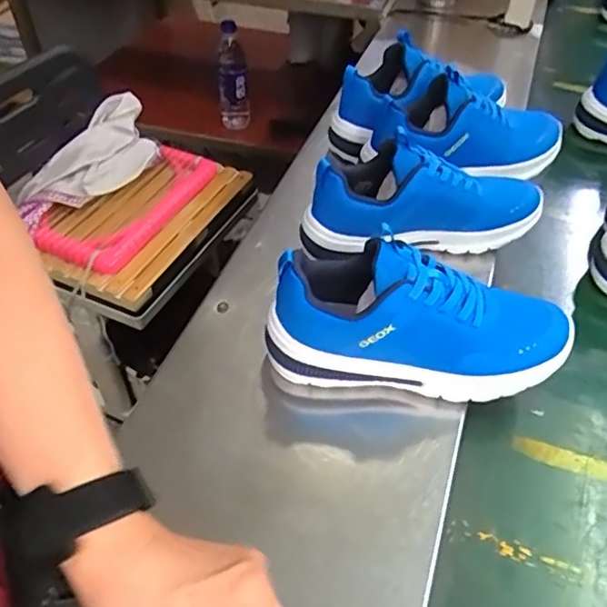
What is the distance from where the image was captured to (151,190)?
1.079 meters

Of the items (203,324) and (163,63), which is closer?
(203,324)

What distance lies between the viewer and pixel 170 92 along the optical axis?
147.0 centimetres

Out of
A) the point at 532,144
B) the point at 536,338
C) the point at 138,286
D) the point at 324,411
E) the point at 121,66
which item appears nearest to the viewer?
the point at 536,338

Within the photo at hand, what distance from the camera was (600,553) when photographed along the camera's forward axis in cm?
45.1

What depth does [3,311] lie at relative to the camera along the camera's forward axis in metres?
0.293

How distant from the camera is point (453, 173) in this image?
56.1cm

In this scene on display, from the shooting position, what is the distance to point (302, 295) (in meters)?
0.466

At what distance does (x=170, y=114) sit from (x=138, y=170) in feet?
1.375

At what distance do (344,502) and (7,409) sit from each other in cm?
25.5

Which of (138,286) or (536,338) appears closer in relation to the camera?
(536,338)

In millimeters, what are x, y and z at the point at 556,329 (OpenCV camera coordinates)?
(210, 21, 496)

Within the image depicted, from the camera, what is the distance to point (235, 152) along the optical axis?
1341 millimetres

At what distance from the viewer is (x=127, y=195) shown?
3.512 ft

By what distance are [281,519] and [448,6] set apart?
98.9 cm

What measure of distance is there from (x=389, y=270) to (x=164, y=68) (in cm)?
127.3

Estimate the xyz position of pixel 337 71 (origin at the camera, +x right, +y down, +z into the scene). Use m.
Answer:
(0.080, -0.545, 1.404)

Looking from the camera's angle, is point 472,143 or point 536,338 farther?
point 472,143

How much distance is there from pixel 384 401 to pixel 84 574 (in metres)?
0.309

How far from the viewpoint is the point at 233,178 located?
1.102 m

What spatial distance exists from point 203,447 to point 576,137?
0.709 m

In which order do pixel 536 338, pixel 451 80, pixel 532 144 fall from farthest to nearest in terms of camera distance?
1. pixel 532 144
2. pixel 451 80
3. pixel 536 338

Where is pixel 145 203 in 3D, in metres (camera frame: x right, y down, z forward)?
(-0.280, -0.178, 1.062)
